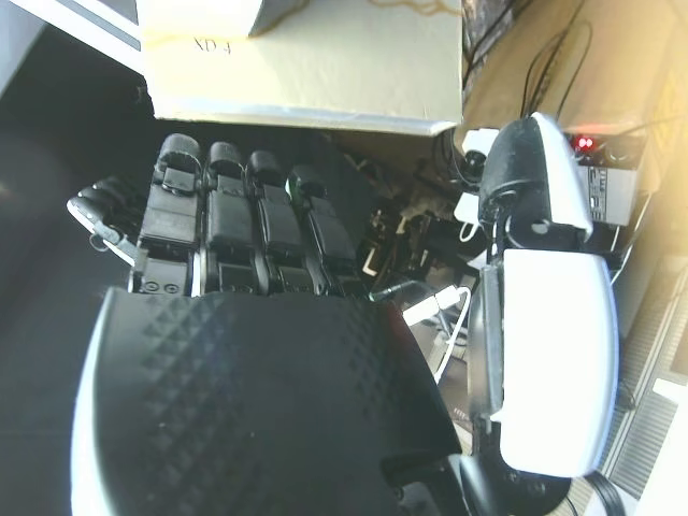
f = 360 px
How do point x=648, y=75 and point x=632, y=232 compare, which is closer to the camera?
point x=648, y=75
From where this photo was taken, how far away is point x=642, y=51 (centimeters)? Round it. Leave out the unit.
48
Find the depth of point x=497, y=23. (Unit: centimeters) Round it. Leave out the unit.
73
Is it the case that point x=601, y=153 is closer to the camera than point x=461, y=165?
Yep.
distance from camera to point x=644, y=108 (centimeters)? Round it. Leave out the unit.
47
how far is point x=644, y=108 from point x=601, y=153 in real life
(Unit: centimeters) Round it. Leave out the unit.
7
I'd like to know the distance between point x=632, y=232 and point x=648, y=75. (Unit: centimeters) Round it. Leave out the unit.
26
